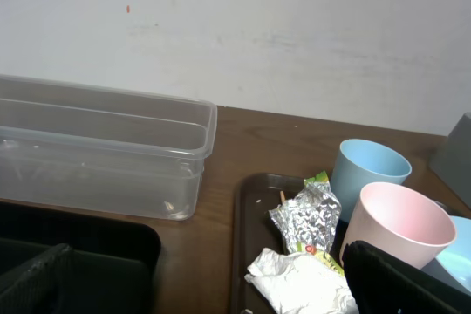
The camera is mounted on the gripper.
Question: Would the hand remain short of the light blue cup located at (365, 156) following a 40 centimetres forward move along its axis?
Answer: Nope.

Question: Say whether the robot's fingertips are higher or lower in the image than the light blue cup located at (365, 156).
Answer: Lower.

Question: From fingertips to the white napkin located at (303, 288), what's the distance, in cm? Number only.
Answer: 16.8

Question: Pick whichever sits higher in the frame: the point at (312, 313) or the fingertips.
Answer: The fingertips.

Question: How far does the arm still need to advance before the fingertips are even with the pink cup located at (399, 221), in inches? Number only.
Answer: 5.7

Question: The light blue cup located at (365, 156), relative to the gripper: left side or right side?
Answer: right

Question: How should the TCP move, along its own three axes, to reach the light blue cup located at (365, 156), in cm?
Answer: 18.9 to the right / 8.0 down / 24.2 forward

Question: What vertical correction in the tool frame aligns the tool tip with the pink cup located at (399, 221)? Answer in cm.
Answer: 10.2 down

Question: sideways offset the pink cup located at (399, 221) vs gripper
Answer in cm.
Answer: 18.1 to the right

